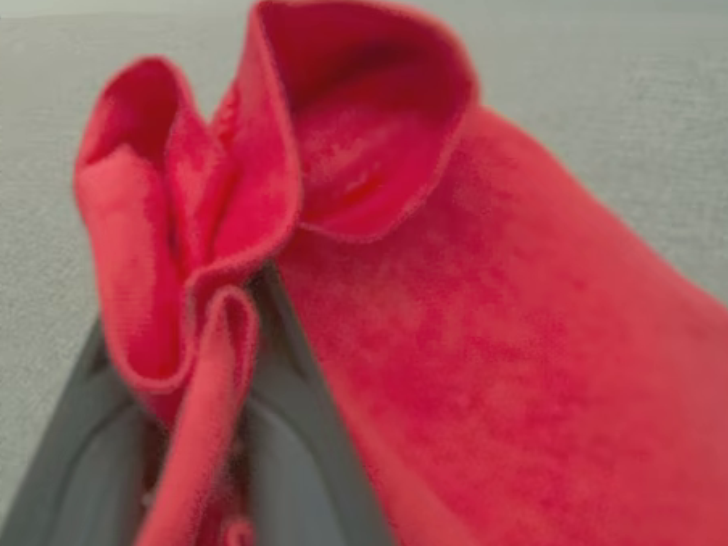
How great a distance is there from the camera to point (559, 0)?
0.639m

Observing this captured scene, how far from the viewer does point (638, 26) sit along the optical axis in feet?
1.099

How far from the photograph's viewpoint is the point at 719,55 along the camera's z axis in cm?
30.4

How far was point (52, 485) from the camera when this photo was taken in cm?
6.7

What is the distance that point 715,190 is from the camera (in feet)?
0.795

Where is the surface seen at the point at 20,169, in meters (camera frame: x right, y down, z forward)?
(-0.152, -0.046, 0.327)

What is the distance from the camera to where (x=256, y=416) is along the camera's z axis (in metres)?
0.077

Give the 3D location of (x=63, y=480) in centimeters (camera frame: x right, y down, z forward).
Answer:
(-2.7, 1.9, 6.8)

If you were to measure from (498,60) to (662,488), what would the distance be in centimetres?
21.0

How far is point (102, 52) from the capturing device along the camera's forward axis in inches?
16.45

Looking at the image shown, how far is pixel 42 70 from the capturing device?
1.366ft

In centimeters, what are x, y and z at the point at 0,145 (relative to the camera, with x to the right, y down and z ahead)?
(-17.3, -6.1, 35.0)

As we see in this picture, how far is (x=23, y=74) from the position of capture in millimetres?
420

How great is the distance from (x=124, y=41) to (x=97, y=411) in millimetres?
402
